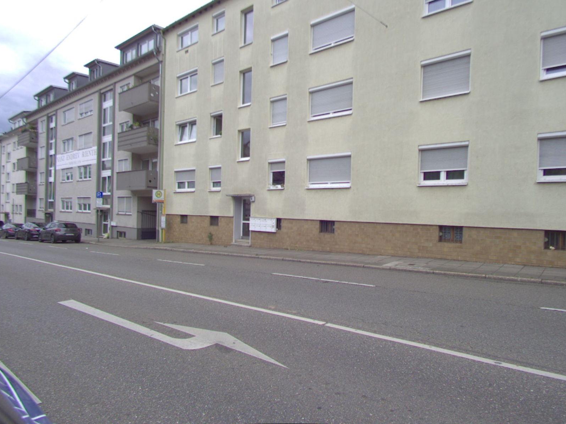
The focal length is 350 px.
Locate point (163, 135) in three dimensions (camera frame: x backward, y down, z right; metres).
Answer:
(-23.00, -4.81, -7.75)

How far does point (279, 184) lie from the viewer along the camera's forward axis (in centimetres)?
1687

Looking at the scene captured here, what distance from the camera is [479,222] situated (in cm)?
1103

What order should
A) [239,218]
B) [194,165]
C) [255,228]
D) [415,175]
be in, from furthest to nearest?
1. [194,165]
2. [239,218]
3. [255,228]
4. [415,175]

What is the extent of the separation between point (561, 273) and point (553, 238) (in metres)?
1.43

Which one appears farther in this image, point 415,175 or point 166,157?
point 166,157

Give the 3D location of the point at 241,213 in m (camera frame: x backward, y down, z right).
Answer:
(-18.73, 0.10, -2.18)

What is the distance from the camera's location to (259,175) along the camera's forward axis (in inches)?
682

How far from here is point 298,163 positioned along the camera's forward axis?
51.7 ft

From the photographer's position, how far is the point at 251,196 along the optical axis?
17.4 metres

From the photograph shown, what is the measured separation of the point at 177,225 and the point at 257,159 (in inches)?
302

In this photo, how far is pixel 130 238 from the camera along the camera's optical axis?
25.8 metres

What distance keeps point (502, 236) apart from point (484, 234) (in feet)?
1.58

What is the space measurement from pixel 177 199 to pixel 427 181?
15.1 m

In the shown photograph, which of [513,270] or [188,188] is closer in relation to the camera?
[513,270]

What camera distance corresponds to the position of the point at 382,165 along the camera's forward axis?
13.1m

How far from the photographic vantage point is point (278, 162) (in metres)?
16.6

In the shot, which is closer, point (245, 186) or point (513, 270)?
point (513, 270)

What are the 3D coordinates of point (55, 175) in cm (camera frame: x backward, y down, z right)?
(-3595, -358, -2288)

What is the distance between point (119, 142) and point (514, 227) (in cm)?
2413

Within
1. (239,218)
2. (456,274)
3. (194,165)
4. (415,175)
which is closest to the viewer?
(456,274)

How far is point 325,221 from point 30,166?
38.5 meters

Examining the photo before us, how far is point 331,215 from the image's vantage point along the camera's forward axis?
47.9 ft
